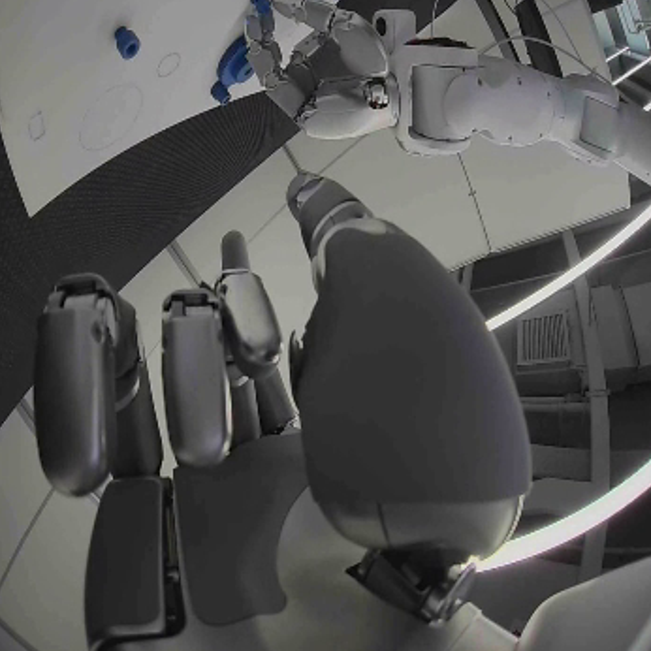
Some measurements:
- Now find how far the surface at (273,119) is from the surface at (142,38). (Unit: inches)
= 22.6
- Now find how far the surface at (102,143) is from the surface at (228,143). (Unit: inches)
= 15.4
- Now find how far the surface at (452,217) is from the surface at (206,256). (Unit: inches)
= 54.1
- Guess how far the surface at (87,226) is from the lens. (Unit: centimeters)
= 24.3
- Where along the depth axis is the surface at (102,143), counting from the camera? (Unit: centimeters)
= 15.3
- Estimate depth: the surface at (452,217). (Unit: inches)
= 49.7
